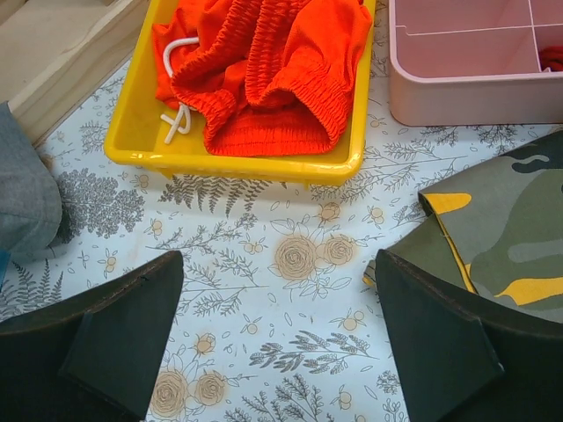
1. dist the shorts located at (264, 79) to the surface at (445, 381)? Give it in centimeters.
31.7
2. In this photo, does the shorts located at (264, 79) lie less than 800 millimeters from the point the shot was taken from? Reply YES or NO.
YES.
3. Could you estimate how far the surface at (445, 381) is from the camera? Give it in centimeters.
8.6
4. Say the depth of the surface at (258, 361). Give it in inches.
12.2
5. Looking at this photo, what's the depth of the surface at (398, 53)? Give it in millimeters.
324
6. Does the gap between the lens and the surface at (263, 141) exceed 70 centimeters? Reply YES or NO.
NO.
